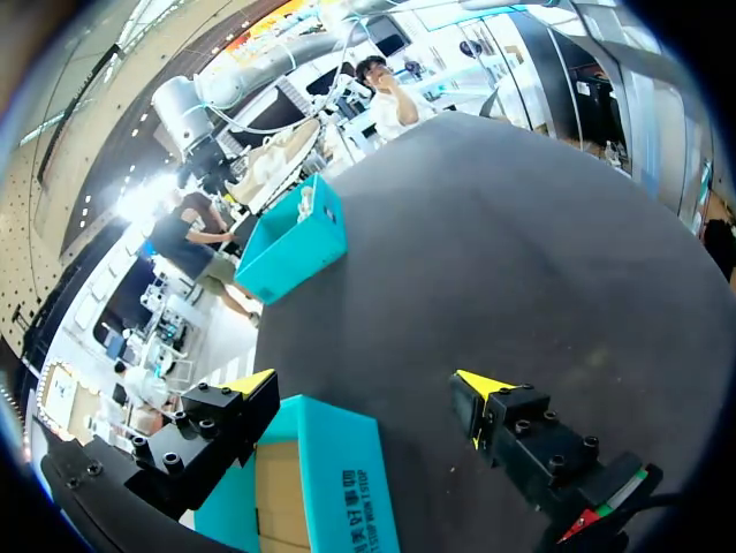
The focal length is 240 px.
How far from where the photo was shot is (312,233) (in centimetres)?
56.1

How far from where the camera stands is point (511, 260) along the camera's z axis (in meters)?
0.333

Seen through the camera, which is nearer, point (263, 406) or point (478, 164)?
point (263, 406)

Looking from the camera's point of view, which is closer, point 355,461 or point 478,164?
point 355,461

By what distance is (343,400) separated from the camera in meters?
0.353

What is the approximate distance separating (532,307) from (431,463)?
241 mm

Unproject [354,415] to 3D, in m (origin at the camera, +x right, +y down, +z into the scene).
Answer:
(-0.017, 0.174, 0.270)

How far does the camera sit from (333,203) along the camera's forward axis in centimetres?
74.7

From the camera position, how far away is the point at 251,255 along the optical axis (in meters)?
0.726

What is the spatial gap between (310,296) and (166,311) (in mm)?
5602

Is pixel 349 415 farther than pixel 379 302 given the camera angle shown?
No

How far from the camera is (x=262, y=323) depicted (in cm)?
64.9

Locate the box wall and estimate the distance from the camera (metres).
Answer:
[347,460], 0.208 metres

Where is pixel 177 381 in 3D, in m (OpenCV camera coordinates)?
(-3.276, 1.793, 2.950)

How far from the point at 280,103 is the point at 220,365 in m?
5.355

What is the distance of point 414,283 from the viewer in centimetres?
42.5

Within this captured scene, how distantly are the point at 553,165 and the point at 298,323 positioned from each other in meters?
0.694

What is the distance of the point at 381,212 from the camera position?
641 millimetres
